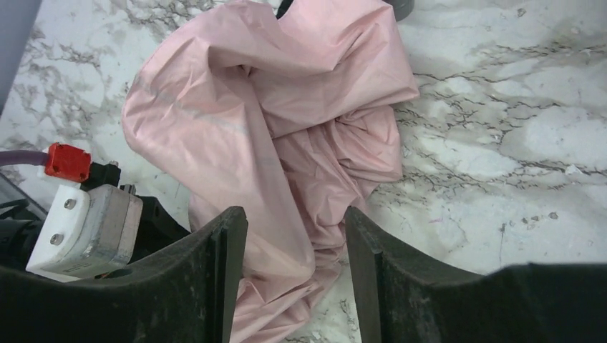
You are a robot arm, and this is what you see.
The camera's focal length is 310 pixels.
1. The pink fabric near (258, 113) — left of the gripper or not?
yep
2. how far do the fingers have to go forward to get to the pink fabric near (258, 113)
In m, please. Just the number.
0.080
